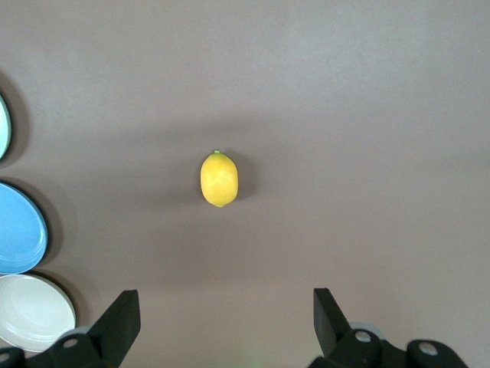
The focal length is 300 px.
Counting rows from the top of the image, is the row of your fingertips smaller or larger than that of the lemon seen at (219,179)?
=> The row number is larger for the fingertips.
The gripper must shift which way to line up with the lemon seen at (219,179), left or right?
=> The lemon seen at (219,179)? left.
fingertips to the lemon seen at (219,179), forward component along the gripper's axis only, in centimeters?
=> 30.1 centimeters ahead.
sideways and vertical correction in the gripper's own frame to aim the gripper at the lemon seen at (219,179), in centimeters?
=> The gripper should go 2.9 centimeters to the left and 3.5 centimeters up.
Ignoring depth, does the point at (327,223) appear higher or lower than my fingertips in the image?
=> The point at (327,223) is higher in the image.
